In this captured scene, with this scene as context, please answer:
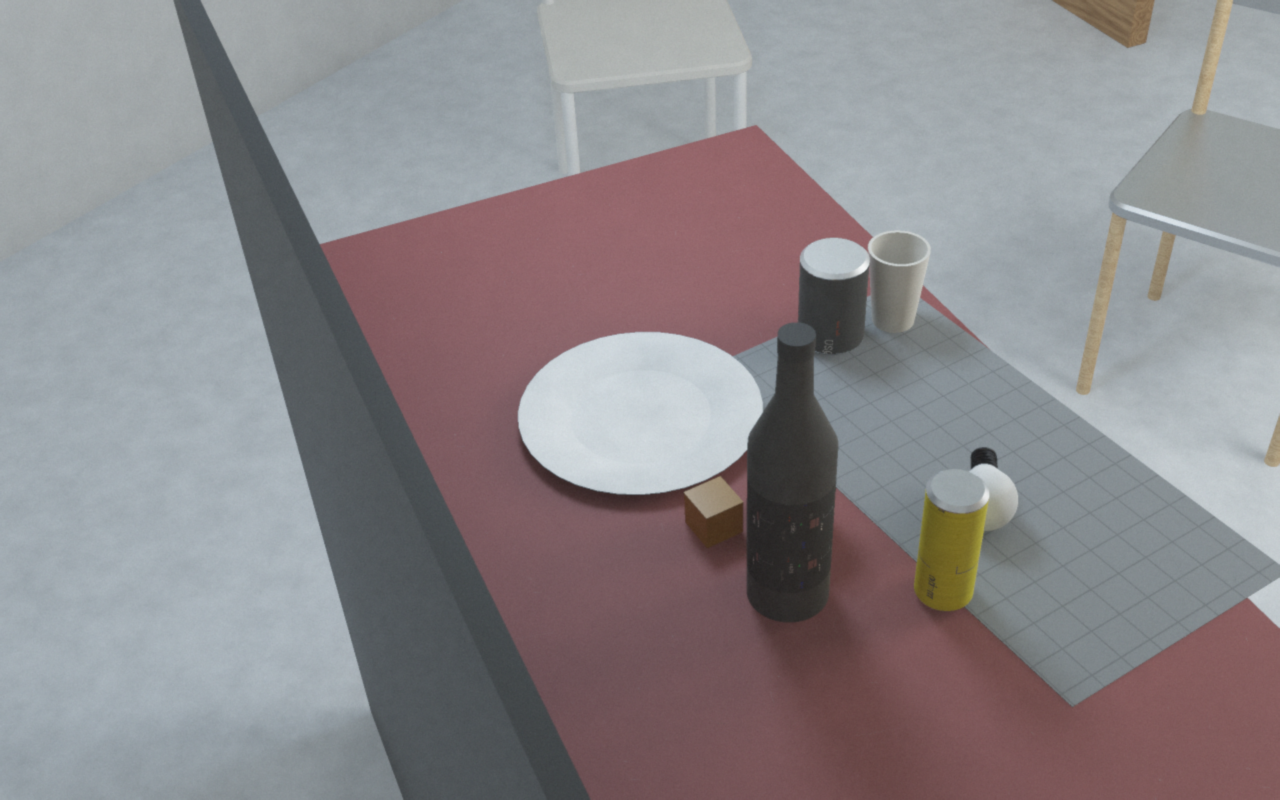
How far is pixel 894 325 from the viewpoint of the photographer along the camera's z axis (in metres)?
1.57

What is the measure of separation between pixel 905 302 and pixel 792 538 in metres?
0.44

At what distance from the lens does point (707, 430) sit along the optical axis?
1.46 metres

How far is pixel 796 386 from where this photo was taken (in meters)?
1.12

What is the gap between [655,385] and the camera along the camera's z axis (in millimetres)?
1523

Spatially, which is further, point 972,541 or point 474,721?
point 972,541

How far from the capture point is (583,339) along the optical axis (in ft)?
5.24

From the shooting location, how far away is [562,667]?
4.087 ft

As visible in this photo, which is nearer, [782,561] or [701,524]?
[782,561]

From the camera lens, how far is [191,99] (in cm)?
369.6

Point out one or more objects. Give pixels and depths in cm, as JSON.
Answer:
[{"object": "bottle", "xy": [791, 489], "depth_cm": 116.3}, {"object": "cup", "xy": [896, 278], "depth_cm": 152.1}]

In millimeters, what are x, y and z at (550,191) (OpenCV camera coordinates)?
(-116, -271, 1834)

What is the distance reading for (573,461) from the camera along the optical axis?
56.22 inches

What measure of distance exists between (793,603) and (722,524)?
11.8 cm

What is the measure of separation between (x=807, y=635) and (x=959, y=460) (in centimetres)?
27.8

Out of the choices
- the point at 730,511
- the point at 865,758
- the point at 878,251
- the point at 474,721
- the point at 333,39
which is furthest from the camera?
the point at 333,39

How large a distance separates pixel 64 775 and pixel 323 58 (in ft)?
7.69

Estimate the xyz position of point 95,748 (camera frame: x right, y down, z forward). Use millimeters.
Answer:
(-895, 573, 2321)
